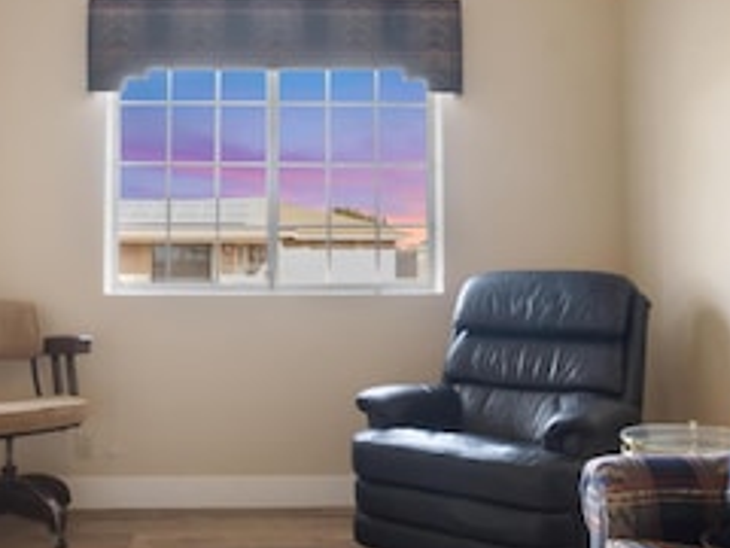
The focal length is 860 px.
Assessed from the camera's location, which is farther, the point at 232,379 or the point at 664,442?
the point at 232,379

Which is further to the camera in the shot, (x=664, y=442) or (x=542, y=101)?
(x=542, y=101)

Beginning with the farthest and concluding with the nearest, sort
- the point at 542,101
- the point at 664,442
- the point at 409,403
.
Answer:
the point at 542,101 → the point at 409,403 → the point at 664,442

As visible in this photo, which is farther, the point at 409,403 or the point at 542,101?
the point at 542,101

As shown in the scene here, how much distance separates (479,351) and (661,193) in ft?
3.50

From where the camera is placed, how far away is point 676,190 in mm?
3726

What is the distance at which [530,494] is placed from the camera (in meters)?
2.91

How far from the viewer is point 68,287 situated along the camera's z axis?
3.82 metres

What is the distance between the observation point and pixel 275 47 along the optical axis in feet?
12.7

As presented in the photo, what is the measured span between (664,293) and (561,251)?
506 millimetres

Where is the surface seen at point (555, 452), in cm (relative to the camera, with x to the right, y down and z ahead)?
(62, 58, 302)

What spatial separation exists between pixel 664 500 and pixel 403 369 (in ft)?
6.77

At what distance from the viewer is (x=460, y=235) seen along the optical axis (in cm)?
410

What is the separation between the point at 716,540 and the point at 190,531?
2.16 m

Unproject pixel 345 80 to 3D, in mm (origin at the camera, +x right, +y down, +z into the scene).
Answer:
(-114, -942, 4096)

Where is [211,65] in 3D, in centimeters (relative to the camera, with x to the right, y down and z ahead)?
(-73, -98, 387)

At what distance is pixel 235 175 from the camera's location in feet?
13.2

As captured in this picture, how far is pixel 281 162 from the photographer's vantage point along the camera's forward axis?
4064 millimetres

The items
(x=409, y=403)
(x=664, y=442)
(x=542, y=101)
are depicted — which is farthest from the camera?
(x=542, y=101)

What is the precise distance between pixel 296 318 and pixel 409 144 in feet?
3.28

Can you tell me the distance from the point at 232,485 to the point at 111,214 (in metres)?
1.36

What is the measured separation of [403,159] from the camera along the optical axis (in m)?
4.15

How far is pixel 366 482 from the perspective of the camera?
3229 mm
